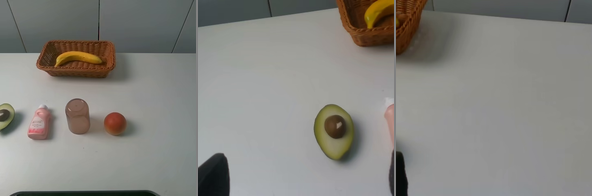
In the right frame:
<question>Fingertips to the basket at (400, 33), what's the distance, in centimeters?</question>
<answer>About 43.1cm straight-line.</answer>
